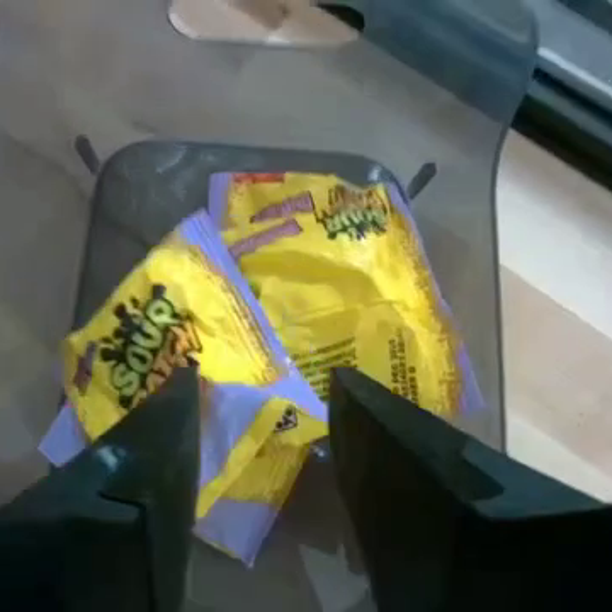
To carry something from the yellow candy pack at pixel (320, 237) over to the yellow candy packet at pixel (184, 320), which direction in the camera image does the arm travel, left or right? Left.
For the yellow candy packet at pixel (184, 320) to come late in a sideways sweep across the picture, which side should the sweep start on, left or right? Right.
